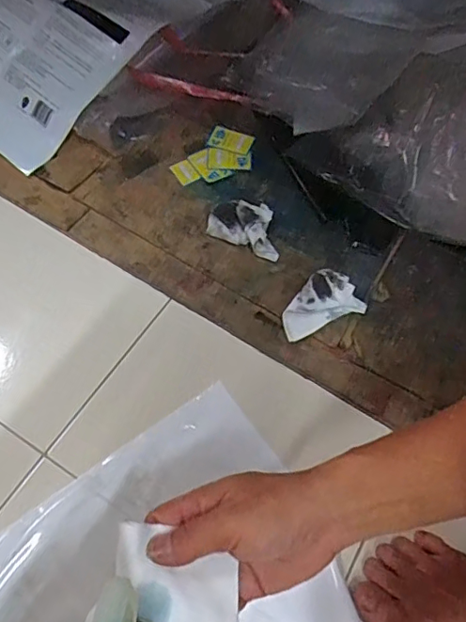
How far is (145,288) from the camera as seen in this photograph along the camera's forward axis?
0.627m

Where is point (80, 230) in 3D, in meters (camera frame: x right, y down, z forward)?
(-0.192, -0.102, 0.664)

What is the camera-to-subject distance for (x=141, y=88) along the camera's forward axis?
0.742m

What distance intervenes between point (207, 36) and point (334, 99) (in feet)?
0.887

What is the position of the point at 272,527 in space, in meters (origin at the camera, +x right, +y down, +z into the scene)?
(0.024, 0.132, 0.329)

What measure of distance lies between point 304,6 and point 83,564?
2.582 feet

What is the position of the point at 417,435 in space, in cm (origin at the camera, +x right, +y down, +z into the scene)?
(12.1, 8.1, 34.9)

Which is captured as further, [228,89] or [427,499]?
[228,89]

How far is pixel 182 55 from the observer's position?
0.798 metres

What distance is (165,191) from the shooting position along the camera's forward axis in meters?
0.692

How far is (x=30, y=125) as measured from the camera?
72.0 cm

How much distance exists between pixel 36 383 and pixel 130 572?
11.24 inches

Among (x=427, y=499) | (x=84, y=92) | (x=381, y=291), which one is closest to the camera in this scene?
(x=427, y=499)

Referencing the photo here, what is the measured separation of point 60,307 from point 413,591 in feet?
1.520

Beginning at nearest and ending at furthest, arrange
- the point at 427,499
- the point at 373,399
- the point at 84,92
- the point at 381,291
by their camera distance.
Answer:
1. the point at 427,499
2. the point at 373,399
3. the point at 381,291
4. the point at 84,92

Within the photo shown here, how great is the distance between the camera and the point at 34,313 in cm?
61.7

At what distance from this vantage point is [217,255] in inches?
25.40

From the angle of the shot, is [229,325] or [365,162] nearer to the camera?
[229,325]

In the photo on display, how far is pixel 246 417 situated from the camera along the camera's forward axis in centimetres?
55.4

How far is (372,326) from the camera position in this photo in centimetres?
61.1

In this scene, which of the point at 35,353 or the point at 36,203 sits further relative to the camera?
the point at 36,203

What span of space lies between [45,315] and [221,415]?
239 millimetres

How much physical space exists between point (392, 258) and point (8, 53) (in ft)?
2.007
